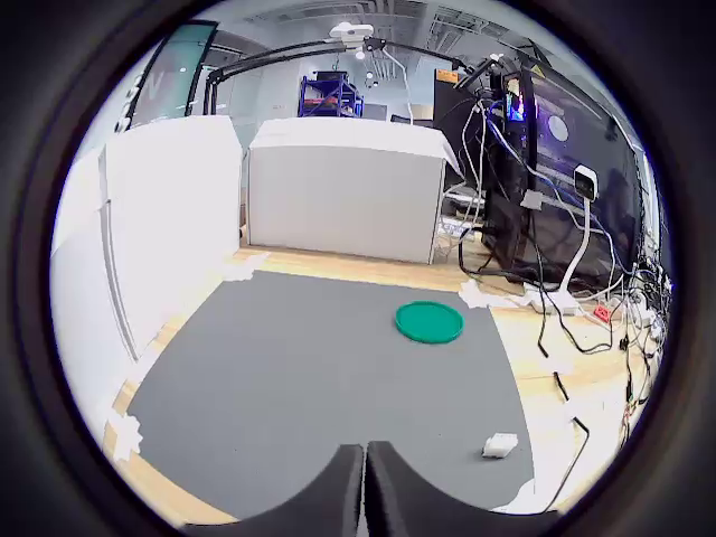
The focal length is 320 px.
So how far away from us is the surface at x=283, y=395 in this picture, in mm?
About 259 mm

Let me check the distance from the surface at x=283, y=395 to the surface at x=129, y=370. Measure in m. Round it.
About 0.20 m

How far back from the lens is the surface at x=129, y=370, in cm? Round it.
About 23 cm

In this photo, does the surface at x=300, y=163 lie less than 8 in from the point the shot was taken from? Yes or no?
No

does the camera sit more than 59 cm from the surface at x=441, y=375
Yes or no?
No

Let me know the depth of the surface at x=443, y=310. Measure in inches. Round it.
About 16 in

